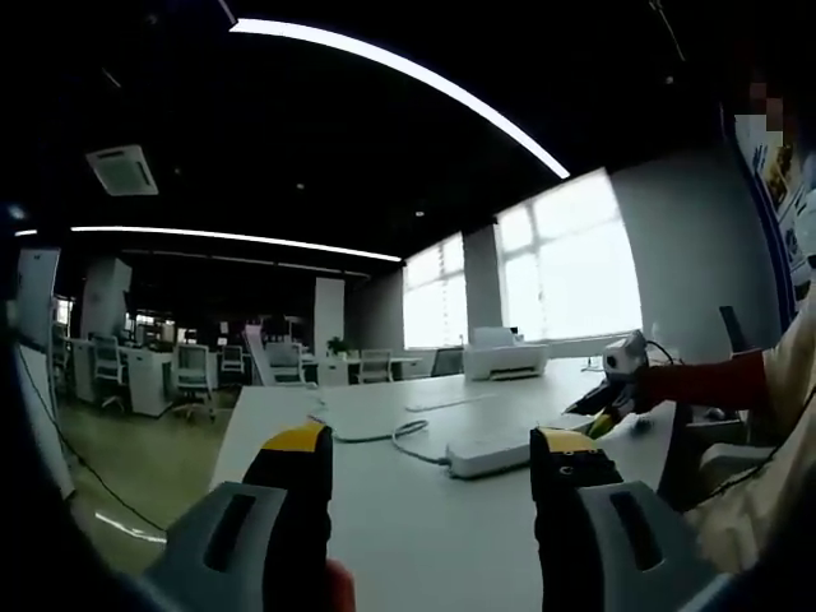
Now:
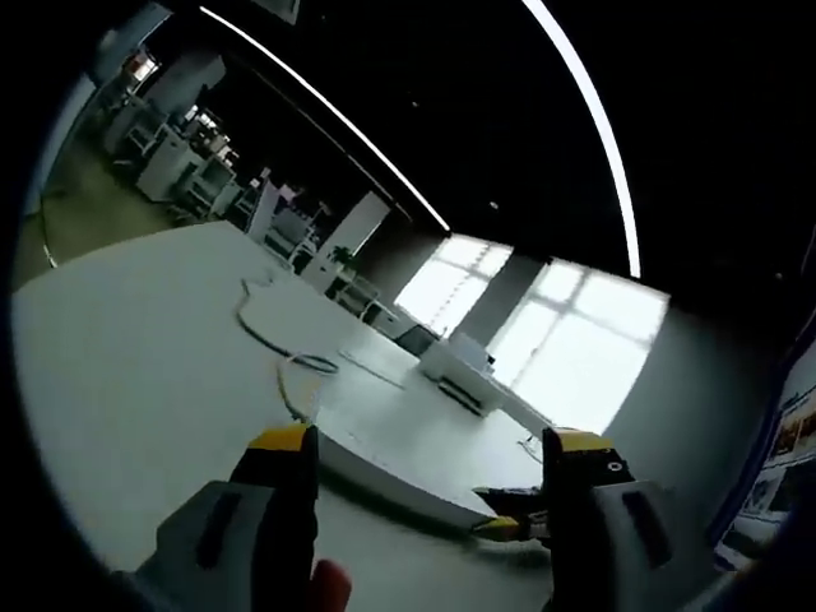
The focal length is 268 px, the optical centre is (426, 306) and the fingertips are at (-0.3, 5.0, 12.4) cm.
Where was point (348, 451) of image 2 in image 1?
[490, 454]
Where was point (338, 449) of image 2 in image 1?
[484, 458]
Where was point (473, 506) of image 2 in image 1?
[575, 424]
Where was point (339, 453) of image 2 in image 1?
[487, 459]
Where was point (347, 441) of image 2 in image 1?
[483, 448]
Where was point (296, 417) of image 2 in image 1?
[442, 463]
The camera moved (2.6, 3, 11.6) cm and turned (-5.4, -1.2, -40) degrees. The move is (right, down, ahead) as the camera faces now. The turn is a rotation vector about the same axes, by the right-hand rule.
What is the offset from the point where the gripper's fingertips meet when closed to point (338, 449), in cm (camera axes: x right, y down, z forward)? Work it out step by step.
In image 1: (484, 458)
Lens distortion: too large to triangulate
Depth ≈ 19.2 cm
Right of the camera ≈ -7.3 cm
Down from the camera ≈ 11.9 cm
Offset = (right, down, depth) - fingertips = (-7.3, 11.9, 19.2) - (-0.3, 5.0, 12.4) = (-7.0, 6.9, 6.8) cm
Between the fingers? no
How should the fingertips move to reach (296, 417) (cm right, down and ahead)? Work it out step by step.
In image 1: (442, 463)
Lens distortion: too large to triangulate
Depth ≈ 21.5 cm
Right of the camera ≈ -12.2 cm
Down from the camera ≈ 10.5 cm
Offset = (right, down, depth) - fingertips = (-12.2, 10.5, 21.5) - (-0.3, 5.0, 12.4) = (-11.9, 5.5, 9.1) cm
Between the fingers? no
